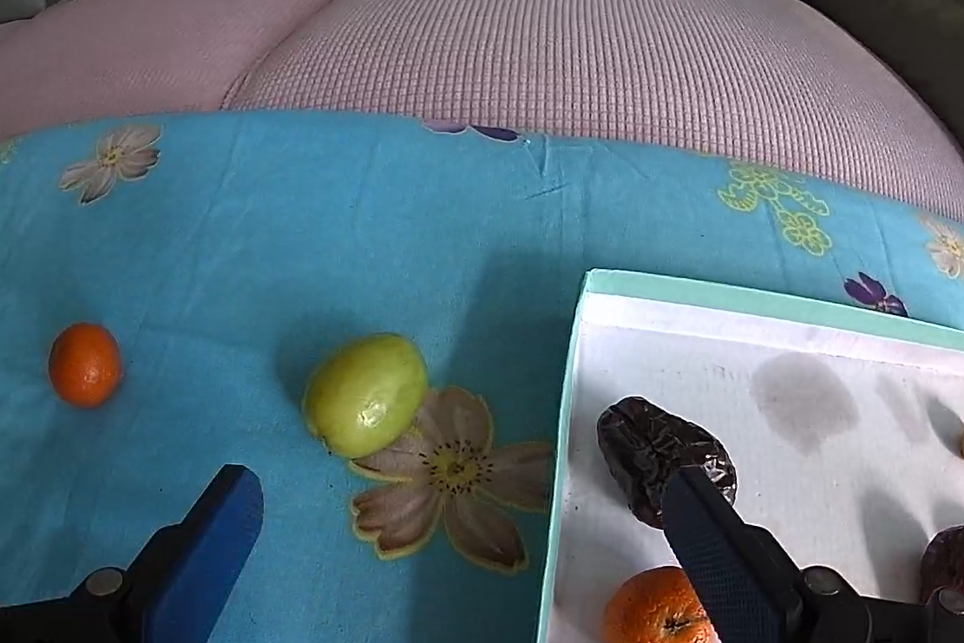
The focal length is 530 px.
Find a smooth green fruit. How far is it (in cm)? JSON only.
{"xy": [366, 392], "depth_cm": 17.9}
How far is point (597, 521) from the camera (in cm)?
17.5
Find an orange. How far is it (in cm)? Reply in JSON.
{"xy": [656, 626], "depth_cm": 12.8}
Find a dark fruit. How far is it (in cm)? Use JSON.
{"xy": [645, 442], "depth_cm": 16.8}
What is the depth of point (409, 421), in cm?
19.2
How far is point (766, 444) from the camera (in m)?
0.189
